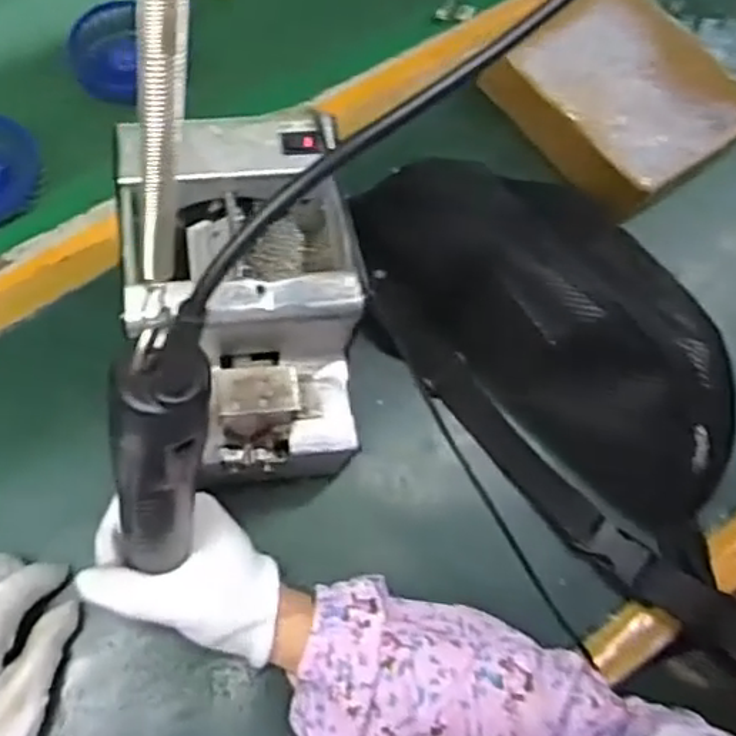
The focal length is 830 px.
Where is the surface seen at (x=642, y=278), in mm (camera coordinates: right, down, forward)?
(173, -63, 578)

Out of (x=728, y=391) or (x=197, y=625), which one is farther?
(x=728, y=391)

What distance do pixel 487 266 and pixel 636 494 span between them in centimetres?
16.5

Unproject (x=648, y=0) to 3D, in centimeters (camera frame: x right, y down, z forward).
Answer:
(20.8, -28.4, 64.7)

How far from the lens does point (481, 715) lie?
45.6 cm

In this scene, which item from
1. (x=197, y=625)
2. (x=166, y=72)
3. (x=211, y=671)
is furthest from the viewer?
(x=211, y=671)

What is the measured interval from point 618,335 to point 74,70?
43.0 centimetres

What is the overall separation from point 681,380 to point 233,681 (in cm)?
31.6

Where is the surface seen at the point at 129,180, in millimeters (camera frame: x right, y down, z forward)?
(-129, -101, 420)

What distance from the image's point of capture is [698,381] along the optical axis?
21.34 inches

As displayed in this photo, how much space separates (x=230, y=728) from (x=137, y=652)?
6.6 cm

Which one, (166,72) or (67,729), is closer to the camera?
(166,72)

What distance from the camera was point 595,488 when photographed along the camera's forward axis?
568mm

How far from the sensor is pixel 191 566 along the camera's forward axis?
439 mm

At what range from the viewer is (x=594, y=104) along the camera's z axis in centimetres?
65.5

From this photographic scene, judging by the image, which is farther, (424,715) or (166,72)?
(424,715)

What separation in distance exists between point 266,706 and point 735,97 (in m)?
0.519

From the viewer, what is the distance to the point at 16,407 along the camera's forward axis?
0.510 meters

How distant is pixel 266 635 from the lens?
455 mm

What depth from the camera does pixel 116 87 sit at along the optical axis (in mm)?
590

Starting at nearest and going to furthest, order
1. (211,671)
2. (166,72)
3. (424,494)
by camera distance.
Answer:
(166,72)
(211,671)
(424,494)

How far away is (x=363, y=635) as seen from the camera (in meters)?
0.458

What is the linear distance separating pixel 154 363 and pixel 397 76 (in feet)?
1.395
